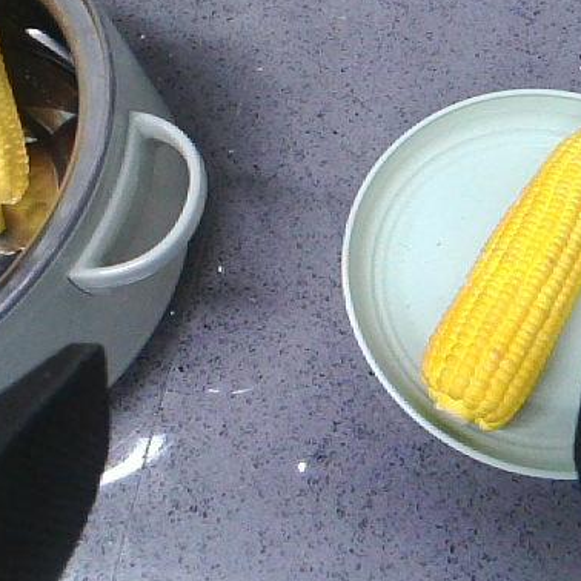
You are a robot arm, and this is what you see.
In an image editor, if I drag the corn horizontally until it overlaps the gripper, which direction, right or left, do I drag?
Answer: left
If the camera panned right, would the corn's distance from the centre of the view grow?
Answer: no
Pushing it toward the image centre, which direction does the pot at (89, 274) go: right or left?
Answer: right
